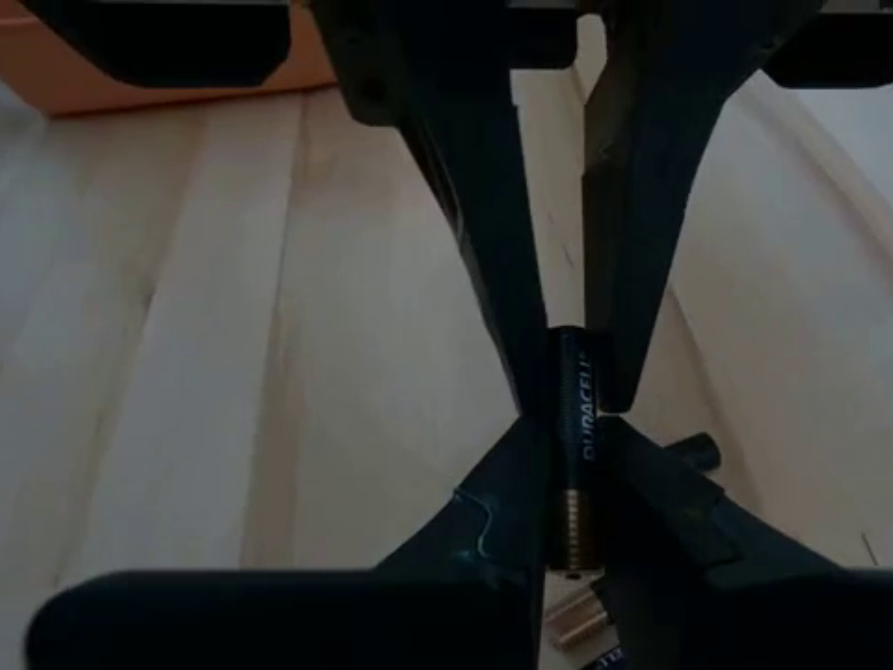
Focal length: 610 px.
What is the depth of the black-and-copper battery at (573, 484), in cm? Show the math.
Physical size ~ 4.1 cm
Endpoints: (573, 328), (573, 576)
Apparent size = 576 - 328 = 248 px
Depth = focal length * physical size / apparent size = 610 * 4.1 / 248 = 10.1 cm
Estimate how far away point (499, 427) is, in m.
0.179
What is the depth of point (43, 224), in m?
0.253
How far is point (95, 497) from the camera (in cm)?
17.3
